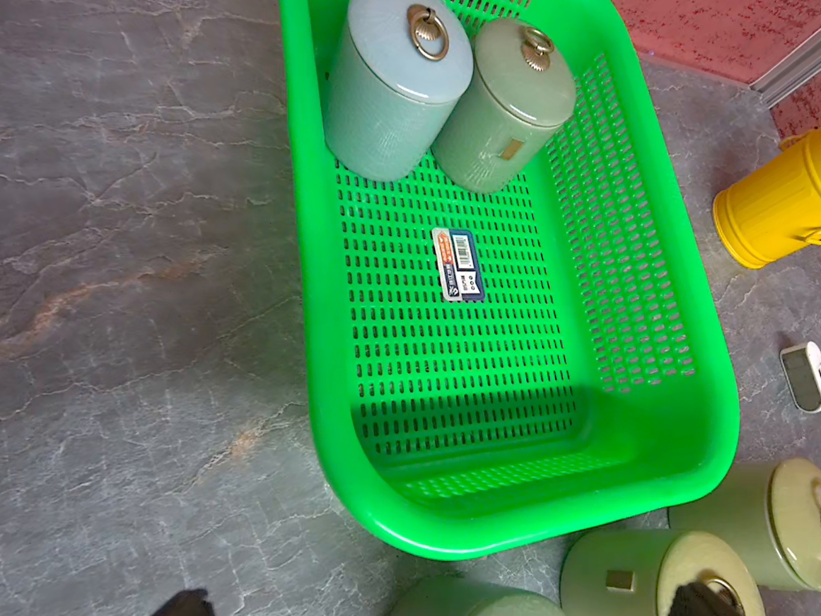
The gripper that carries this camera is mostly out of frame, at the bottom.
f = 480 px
**Question:** Give me the side offset to the green basket @ (519, 418), measured from the fingertips.
Options: right by 0.06 m | left by 0.06 m
**Answer:** right by 0.06 m

**Question:** Give me the side offset to the pale grey-green tea canister @ (401, 67), measured from the fingertips.
Options: right by 0.02 m | left by 0.02 m
**Answer:** left by 0.02 m

**Question:** Up or down, in the image from the gripper's camera, to point the fingers at the pale grey-green tea canister @ (401, 67)?
Options: up | down
**Answer:** up

